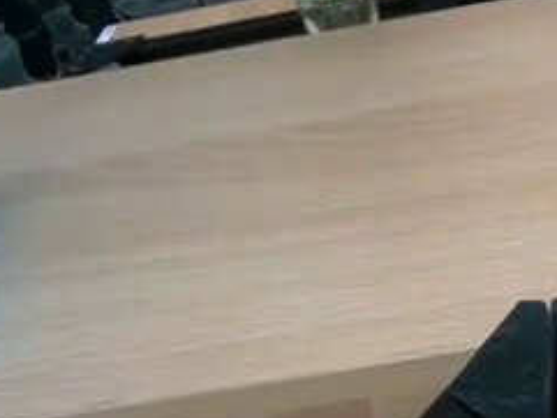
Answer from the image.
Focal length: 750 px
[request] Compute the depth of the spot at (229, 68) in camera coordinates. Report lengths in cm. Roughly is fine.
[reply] Roughly 34 cm.
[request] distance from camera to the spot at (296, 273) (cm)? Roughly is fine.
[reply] Approximately 22 cm.
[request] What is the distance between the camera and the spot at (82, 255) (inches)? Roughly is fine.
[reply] Roughly 10 in from the viewpoint.
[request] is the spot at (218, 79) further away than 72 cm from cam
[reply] No.
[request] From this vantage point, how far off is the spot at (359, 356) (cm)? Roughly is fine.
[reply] Its depth is about 18 cm.
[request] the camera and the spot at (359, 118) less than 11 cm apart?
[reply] No.
